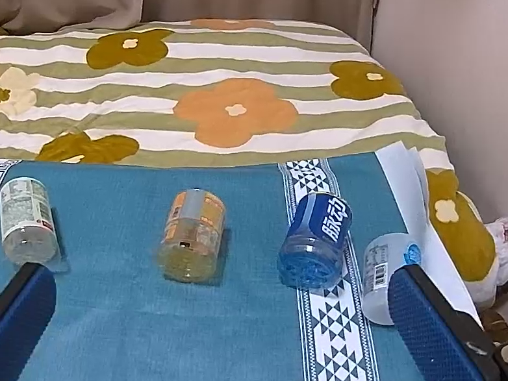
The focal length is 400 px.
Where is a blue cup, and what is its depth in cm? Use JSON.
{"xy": [315, 239], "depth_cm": 36.4}
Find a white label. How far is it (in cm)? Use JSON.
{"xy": [382, 268], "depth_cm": 34.4}
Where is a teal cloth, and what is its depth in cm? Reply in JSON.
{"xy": [151, 336], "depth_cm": 34.9}
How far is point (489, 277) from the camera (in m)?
0.551
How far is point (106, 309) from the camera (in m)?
0.371
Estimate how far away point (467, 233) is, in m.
0.571
